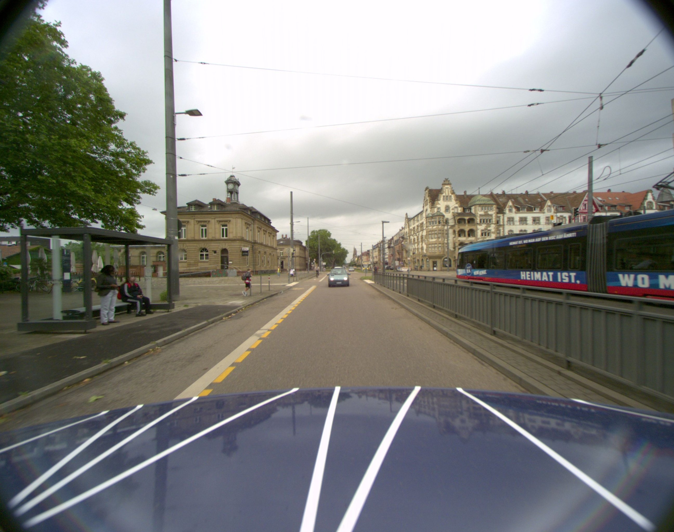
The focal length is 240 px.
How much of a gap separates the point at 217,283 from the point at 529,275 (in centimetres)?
2699

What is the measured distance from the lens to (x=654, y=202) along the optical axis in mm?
63703

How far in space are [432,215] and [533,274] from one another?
186 ft

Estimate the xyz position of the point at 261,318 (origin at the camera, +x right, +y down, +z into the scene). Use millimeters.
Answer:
(-2693, 1731, 8304)

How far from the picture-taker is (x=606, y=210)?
65.1 m

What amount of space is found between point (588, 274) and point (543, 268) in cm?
222

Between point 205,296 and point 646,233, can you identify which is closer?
point 646,233

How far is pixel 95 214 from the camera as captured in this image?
59.4 ft

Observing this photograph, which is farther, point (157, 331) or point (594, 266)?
point (594, 266)

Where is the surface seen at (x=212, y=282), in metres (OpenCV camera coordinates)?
(-14.62, 1.57, 27.39)

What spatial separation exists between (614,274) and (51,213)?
41240mm

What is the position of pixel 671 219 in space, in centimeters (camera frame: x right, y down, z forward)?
(1072, -158, 762)

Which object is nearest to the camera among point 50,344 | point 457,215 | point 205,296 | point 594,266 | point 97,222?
point 50,344

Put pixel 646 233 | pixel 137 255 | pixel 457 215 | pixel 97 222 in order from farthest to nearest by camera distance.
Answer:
pixel 457 215
pixel 137 255
pixel 97 222
pixel 646 233

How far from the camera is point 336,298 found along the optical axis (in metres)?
12.8

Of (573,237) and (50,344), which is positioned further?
(573,237)

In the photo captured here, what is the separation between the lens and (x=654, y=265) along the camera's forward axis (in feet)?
27.1

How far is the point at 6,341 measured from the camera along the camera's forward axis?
539 centimetres

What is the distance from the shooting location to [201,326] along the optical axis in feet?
22.6

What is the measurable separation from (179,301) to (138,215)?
43.9 feet

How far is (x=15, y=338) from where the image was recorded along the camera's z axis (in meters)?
5.63

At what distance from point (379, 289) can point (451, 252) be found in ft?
187

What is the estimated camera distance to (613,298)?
9.33 meters
